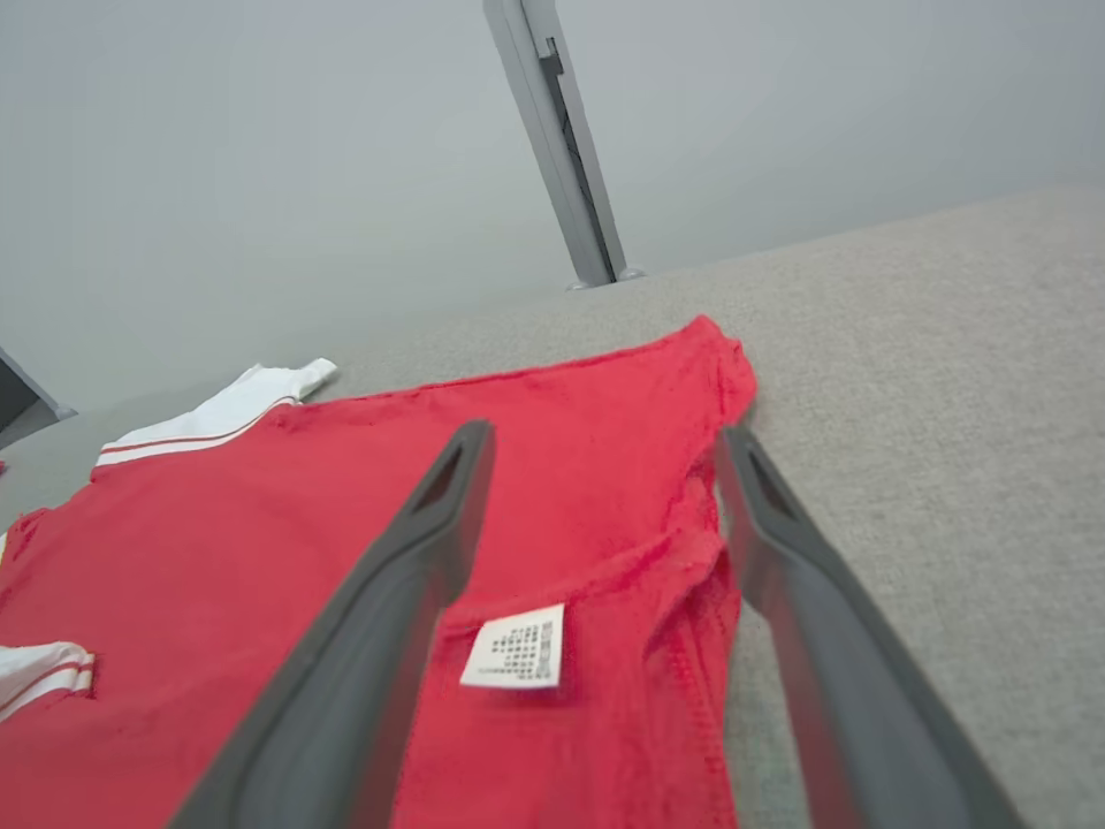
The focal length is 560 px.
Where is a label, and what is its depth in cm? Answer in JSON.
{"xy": [516, 647], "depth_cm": 15.5}
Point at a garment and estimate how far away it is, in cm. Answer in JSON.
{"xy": [257, 541], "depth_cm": 25.6}
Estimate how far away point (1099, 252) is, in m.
0.268
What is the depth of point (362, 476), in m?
0.273
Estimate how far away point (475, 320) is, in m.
0.414
